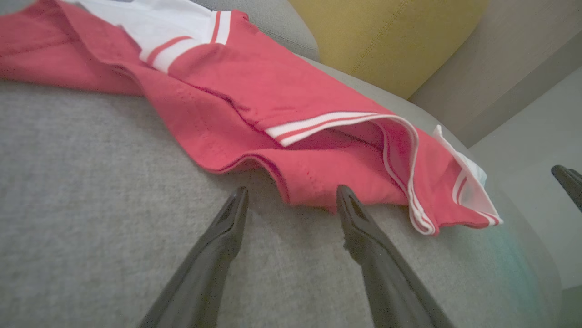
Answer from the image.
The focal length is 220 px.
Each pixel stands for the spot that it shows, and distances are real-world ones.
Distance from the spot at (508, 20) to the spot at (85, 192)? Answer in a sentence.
A straight line from the spot at (85, 192) to the spot at (508, 20) would be 0.850 m long.
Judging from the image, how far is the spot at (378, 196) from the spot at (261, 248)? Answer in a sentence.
In the real scene, the spot at (378, 196) and the spot at (261, 248) are separated by 0.092 m, point to point.
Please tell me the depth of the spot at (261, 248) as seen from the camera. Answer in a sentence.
Looking through the camera, the spot at (261, 248) is about 0.107 m away.
